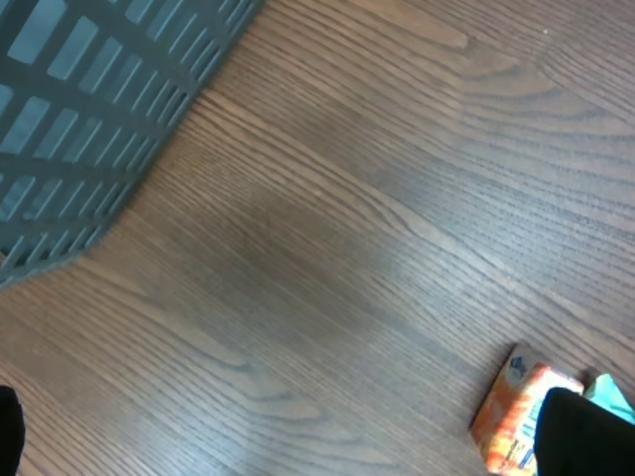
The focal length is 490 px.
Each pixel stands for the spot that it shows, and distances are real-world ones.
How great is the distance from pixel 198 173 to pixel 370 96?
13.9 cm

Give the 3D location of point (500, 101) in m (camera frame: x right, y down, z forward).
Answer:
(0.126, -0.094, 0.350)

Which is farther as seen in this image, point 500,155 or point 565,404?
point 500,155

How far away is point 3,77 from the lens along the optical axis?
0.156m

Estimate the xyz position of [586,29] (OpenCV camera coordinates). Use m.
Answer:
(0.180, -0.140, 0.345)

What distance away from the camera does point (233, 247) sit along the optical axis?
368 millimetres

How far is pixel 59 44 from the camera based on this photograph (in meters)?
0.172

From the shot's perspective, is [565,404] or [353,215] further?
[353,215]

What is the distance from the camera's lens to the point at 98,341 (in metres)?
0.379

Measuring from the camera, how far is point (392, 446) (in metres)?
0.363

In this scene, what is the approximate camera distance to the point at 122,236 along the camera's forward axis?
375mm

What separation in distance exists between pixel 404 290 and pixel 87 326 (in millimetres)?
252

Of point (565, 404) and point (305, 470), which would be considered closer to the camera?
point (565, 404)

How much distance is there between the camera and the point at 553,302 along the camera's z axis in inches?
13.84

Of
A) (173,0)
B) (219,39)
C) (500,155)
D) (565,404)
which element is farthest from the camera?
(500,155)

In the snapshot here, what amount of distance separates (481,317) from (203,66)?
0.261 metres

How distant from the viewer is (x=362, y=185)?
0.359 meters

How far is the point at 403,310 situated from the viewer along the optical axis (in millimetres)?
360

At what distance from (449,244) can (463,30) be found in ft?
0.489

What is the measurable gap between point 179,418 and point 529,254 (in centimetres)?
28.8

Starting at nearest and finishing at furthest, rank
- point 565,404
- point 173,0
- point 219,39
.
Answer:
point 565,404 → point 173,0 → point 219,39

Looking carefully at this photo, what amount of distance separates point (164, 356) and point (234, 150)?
0.559 ft

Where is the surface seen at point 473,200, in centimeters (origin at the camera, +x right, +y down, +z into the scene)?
(10.8, -2.6, 35.4)
